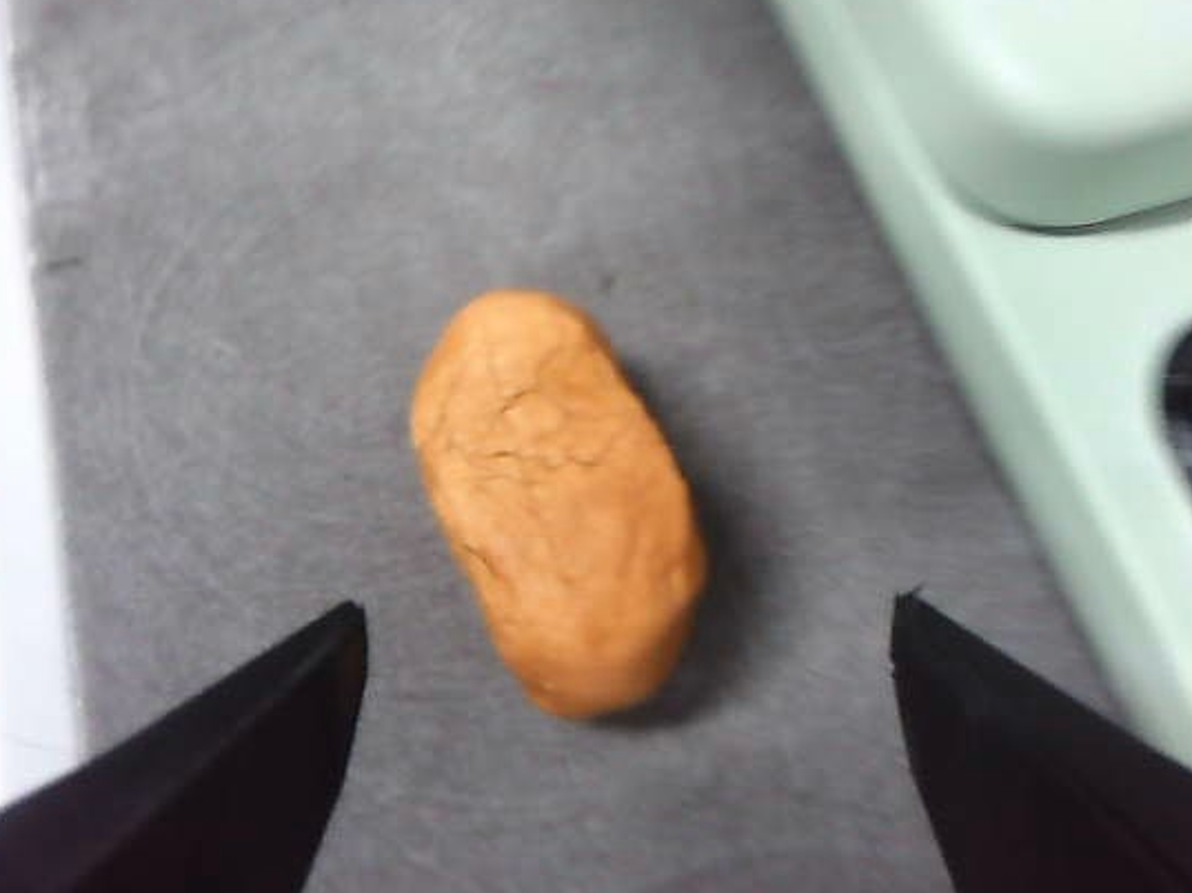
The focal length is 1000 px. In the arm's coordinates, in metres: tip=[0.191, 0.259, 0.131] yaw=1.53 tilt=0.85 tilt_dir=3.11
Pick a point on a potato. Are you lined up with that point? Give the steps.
Potato: pixel (558, 494)
Spot straight below the gripper: (633, 757)
Offset right in the picture ~ -0.015 m
Offset up in the picture ~ 0.042 m
Picture right, in the arm's axes = (cos(yaw), sin(yaw)) = (cos(1.53), sin(1.53)) = (0.041, 0.999)
Picture up, in the arm's axes = (-sin(yaw), cos(yaw)) = (-0.999, 0.041)
Move = offset right * picture right + offset up * picture up = -0.015 * (0.041, 0.999) + 0.042 * (-0.999, 0.041) = (-0.043, -0.013) m
Target = tip + move = (0.191, 0.259) + (-0.043, -0.013) = (0.148, 0.246) m
Distance to move = sqrt((-0.043)**2 + (-0.013)**2) = 0.045 m
Lined up (within 0.02 m)? 0.045 >= 0.02, so no
